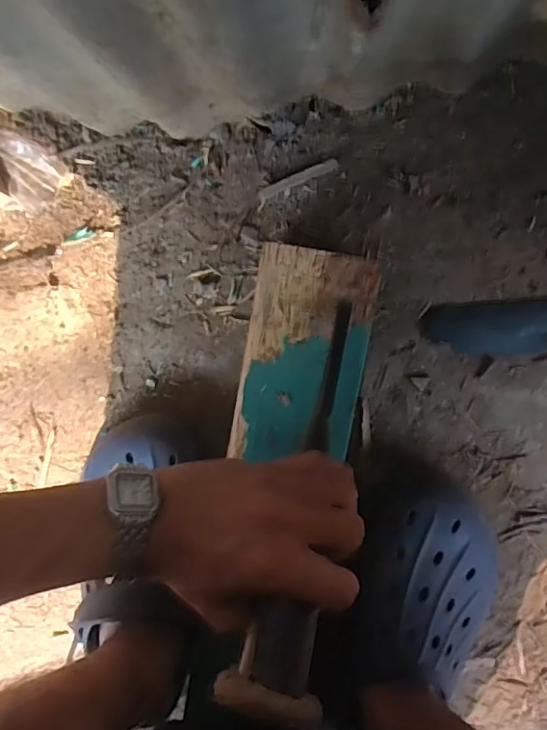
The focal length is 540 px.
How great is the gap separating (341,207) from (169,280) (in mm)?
161

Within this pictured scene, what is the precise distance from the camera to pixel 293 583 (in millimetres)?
263

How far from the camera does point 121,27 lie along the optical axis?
29.6 centimetres

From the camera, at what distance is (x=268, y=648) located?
0.255 meters

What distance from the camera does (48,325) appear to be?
0.482 m

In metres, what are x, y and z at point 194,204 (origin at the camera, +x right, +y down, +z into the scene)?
(-0.070, -0.141, 0.474)

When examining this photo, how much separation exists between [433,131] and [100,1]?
27.2 centimetres

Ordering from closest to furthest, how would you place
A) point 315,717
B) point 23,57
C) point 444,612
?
point 315,717 → point 23,57 → point 444,612

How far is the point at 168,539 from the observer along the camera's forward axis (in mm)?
270

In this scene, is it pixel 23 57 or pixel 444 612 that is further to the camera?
pixel 444 612

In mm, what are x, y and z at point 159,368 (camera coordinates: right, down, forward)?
(-101, 3, 474)

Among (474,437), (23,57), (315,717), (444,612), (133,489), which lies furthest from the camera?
(474,437)

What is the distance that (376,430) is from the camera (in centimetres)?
46.9

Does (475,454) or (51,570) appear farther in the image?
(475,454)

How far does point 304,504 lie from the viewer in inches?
11.27

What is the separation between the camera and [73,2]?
26.5 centimetres

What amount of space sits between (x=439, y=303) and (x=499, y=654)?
0.329m

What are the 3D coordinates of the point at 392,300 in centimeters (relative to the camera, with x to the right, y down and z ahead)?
(10.1, -5.4, 45.6)

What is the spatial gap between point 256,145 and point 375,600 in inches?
15.72

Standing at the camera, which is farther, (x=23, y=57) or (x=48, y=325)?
(x=48, y=325)

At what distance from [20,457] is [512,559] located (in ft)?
1.490

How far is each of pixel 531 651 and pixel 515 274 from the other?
0.341 meters

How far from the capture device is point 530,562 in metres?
0.478
